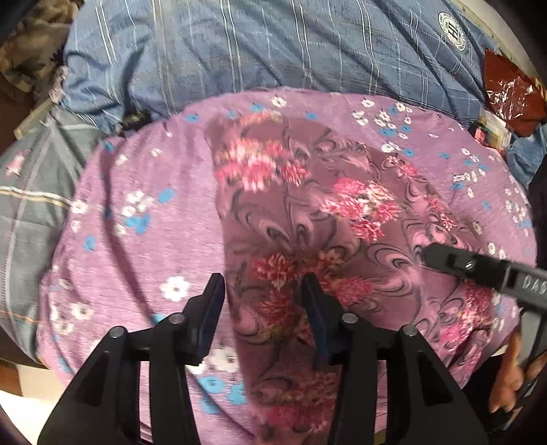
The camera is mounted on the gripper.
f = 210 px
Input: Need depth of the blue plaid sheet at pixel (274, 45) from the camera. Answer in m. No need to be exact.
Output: Looks like 0.30 m.
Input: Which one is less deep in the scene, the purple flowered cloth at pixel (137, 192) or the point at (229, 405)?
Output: The point at (229, 405) is closest.
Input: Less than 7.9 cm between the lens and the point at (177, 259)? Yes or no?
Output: no
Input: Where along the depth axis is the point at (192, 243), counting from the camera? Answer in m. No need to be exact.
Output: 0.20 m or so.
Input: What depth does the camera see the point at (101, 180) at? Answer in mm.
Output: Approximately 248 mm.
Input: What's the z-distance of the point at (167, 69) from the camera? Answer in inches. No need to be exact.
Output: Its depth is about 12 in.
